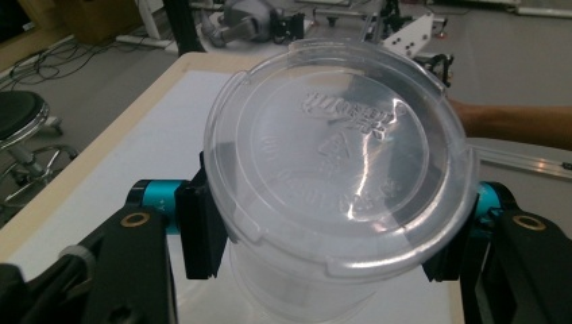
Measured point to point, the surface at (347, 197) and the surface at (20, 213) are 20.9 inches apart.
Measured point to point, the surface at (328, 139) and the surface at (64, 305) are 2.8 inches apart.
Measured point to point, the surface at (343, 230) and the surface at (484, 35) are 99.0 inches apart.
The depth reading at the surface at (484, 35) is 78.6 inches.
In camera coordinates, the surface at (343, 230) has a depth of 2.8 inches.
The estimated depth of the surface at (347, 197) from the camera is 3.0 inches.
